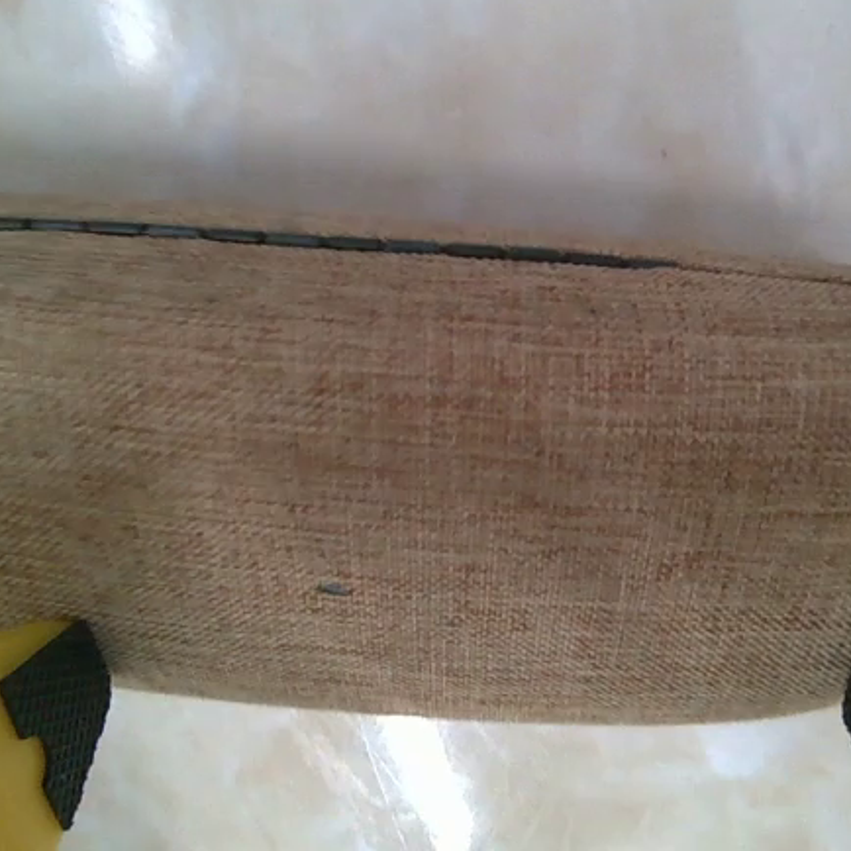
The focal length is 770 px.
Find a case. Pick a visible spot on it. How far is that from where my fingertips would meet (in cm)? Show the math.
Where the fingertips would meet: at (480, 668), depth ≈ 9.4 cm
Case: at (428, 479), depth ≈ 8.1 cm
Ahead = object depth - fingertip depth = 8.1 - 9.4 = -1.3 cm
Right of the fingertips ≈ -0.5 cm
Down from the fingertips ≈ -2.5 cm
Straight-line distance = sqrt(ahead^2 + right^2 + down^2) = sqrt((-1.3)^2 + (-0.5)^2 + (-2.5)^2) = 2.9 cm
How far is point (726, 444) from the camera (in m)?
0.080
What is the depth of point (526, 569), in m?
0.084
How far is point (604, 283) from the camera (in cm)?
8.5
